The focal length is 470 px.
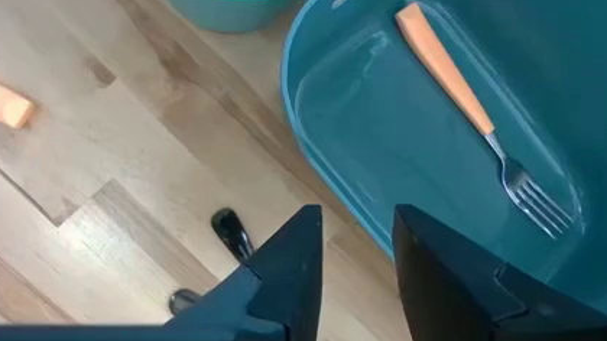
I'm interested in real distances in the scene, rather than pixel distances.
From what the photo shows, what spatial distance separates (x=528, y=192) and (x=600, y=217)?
58 millimetres

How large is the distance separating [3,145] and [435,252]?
28.8 centimetres

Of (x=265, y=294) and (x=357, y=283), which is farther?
(x=357, y=283)

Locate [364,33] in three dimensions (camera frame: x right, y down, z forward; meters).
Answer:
(0.043, -0.095, 0.324)

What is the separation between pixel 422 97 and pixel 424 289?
264 millimetres

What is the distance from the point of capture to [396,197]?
0.33 metres

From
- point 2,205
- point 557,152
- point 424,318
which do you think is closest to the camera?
point 424,318

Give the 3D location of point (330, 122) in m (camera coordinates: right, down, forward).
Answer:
(0.018, -0.033, 0.320)

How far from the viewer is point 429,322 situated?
86mm

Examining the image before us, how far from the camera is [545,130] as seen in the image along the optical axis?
344 millimetres

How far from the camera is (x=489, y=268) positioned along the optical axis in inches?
2.97

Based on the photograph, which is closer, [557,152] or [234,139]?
[234,139]

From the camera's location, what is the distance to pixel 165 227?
304mm

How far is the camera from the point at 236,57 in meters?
0.31

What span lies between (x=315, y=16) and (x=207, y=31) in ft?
0.36

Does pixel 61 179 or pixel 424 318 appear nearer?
pixel 424 318

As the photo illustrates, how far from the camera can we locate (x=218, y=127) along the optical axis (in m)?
0.31

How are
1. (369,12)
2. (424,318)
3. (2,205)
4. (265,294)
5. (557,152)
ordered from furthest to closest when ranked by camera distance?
1. (557,152)
2. (369,12)
3. (2,205)
4. (424,318)
5. (265,294)

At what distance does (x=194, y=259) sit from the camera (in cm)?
30.7

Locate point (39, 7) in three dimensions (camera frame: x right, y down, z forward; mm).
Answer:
(-161, -100, 290)

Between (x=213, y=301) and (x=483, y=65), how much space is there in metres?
0.33

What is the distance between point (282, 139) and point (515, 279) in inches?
10.02

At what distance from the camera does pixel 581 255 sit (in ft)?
1.14
